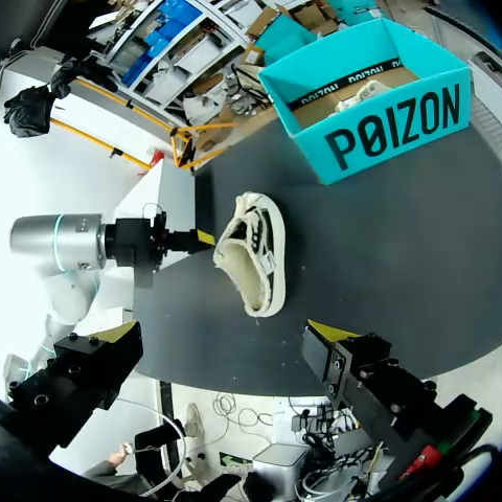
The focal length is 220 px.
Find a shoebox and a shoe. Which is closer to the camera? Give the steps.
Shoebox: pixel (351, 130), depth ≈ 26.6 cm
Shoe: pixel (249, 253), depth ≈ 38.2 cm
Comparison: 26.6 < 38.2
Answer: shoebox
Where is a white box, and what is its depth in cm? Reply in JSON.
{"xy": [191, 63], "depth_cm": 148.4}
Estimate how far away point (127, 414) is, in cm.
128.6
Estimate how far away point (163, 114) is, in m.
2.07
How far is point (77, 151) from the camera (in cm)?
160.7
